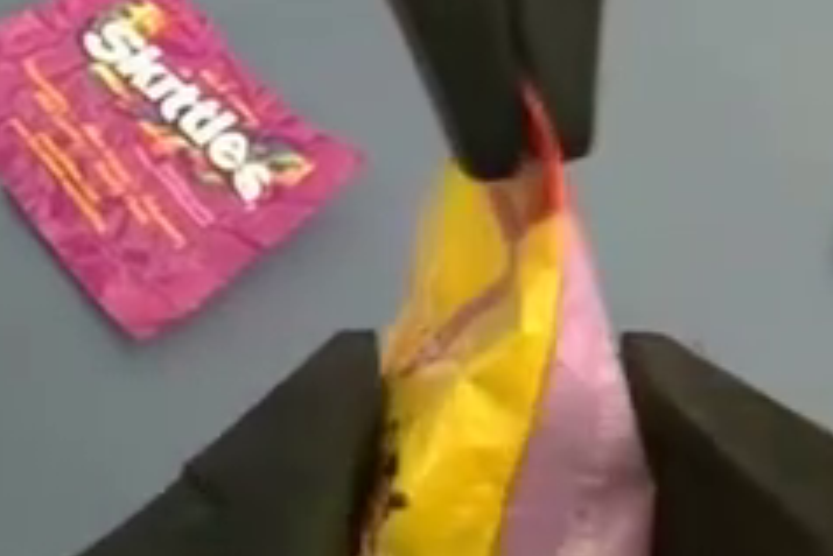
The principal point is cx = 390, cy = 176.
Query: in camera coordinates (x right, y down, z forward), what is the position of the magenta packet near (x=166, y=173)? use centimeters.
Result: (-5.4, 0.0, 26.1)
